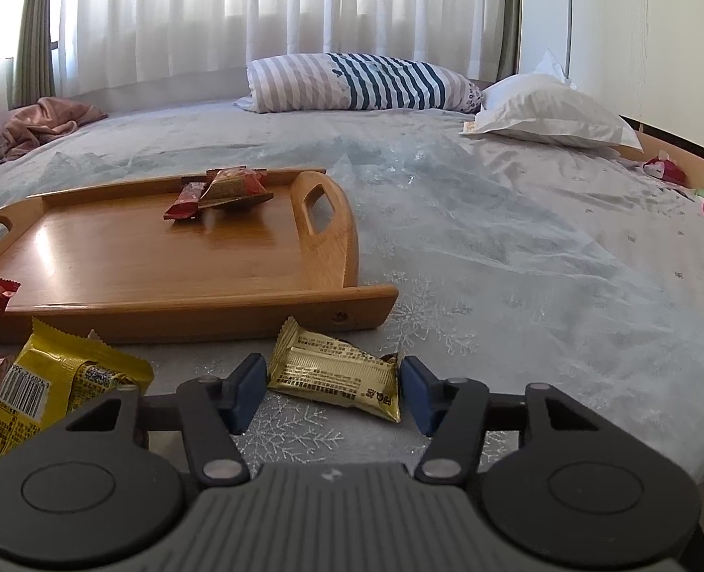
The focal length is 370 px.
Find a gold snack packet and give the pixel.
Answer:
(332,373)

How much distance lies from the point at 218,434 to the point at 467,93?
149.8 centimetres

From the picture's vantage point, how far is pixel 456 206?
371 mm

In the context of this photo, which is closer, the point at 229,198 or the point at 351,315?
the point at 351,315

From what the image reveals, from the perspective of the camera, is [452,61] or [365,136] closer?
[365,136]

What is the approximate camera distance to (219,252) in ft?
0.850

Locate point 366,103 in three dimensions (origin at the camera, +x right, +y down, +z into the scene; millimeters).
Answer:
(54, -613, 1157)

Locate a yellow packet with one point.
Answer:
[52, 388]

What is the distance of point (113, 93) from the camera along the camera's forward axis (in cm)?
129.6

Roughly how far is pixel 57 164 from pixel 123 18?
4.559 feet

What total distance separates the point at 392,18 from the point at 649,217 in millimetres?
1504

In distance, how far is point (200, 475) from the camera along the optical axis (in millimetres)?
54

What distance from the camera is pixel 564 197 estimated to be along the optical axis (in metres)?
0.465

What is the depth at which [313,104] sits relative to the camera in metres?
1.098

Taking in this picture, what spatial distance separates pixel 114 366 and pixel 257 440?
0.064m

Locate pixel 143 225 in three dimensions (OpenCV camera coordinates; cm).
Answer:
(-18.5, -5.3, 29.4)

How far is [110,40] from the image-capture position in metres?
1.153

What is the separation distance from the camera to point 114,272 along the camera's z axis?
0.750 feet

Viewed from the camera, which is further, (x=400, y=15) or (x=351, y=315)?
(x=400, y=15)
